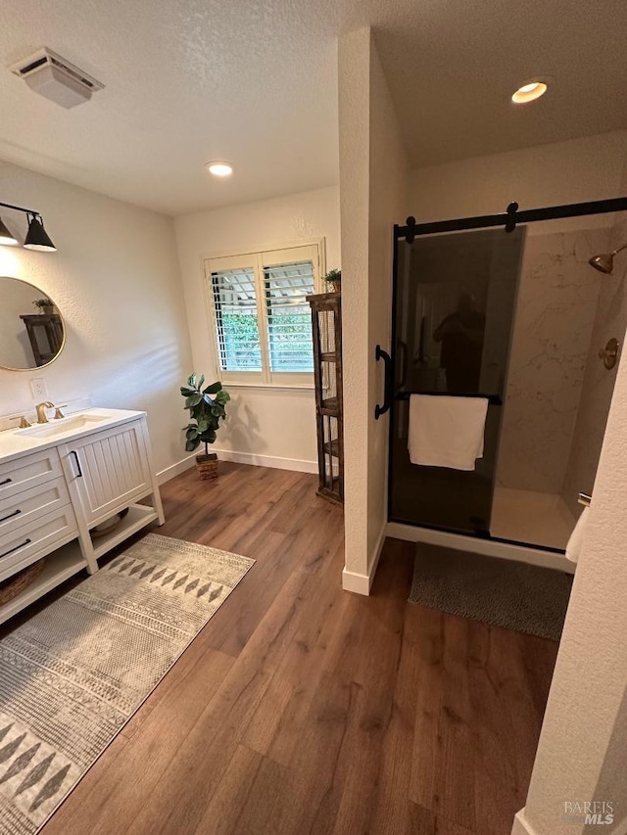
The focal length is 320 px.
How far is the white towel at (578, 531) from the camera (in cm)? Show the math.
Edges: (586, 506), (571, 562)
True size ≈ 17.0 cm
Size in the image = √((586 − 571)² + (562 − 506)²) = 58 px
Distance from the camera = focal length × true size ÷ size in the image = 320 × 17.0 ÷ 58 = 93.8 cm
